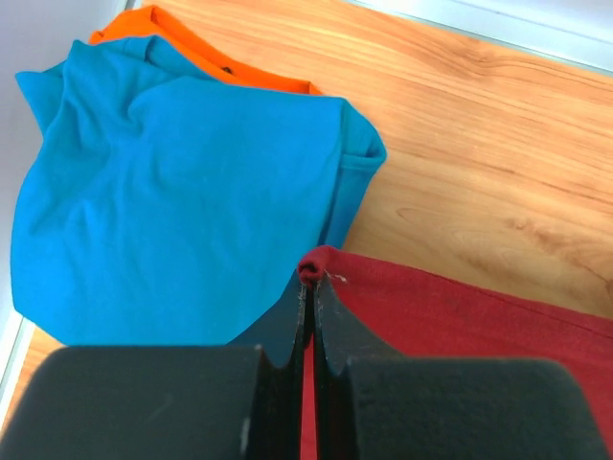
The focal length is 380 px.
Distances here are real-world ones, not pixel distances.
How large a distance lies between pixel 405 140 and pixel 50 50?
29.2cm

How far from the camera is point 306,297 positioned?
11.6 cm

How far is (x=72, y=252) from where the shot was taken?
0.248 m

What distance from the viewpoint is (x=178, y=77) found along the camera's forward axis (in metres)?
0.258

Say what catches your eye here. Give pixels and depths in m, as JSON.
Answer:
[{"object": "orange garment", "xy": [240, 72], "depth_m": 0.295}, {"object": "teal-blue shirt", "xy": [173, 183], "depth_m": 0.243}]

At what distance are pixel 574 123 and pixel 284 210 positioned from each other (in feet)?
0.775

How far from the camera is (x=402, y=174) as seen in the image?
0.291m

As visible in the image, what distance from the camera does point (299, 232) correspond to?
0.764 ft

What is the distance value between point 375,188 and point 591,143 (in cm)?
16.9

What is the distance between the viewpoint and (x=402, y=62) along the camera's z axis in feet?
0.967

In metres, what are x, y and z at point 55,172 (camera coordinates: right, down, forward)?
(-0.169, -0.039, 0.242)

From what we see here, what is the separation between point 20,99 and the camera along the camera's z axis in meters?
0.284

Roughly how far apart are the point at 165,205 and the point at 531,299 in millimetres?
273

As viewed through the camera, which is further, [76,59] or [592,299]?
[592,299]

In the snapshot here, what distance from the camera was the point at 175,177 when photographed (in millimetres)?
244

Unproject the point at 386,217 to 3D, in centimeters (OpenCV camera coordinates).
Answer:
(5.7, -1.2, 29.1)

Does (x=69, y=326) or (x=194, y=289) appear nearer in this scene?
(x=194, y=289)

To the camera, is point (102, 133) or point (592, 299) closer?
point (102, 133)
